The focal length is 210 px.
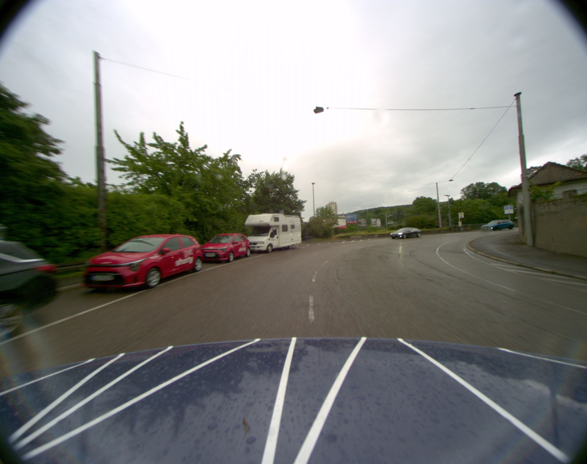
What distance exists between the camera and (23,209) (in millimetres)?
6856

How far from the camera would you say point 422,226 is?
124 ft

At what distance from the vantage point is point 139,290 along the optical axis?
5219 mm

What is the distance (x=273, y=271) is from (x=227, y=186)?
11287 millimetres

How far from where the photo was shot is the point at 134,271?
5.19 meters

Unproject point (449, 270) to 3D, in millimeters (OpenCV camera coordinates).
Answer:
(7091, 1669, 9434)

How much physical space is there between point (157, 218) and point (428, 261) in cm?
1542

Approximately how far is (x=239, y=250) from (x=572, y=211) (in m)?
17.3

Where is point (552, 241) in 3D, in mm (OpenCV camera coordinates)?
(14594, 389, 11681)

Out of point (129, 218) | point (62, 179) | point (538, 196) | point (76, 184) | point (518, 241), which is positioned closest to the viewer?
point (62, 179)

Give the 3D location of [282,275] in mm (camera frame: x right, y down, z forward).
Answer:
(-469, 1594, 7960)

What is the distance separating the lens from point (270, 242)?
15.1 m

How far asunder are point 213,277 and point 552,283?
40.2 feet

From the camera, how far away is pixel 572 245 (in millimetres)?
10314

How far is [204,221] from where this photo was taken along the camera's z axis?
15.0 metres

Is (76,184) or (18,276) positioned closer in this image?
(18,276)

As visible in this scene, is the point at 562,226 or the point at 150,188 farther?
the point at 150,188

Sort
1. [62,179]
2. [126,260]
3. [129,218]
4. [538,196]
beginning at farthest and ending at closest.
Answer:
[538,196] > [129,218] > [62,179] > [126,260]

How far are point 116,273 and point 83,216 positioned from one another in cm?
510

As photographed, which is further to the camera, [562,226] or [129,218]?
[562,226]

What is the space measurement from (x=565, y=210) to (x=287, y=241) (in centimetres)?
1618

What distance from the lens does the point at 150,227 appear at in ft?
32.6

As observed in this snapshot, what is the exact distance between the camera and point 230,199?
51.8 ft
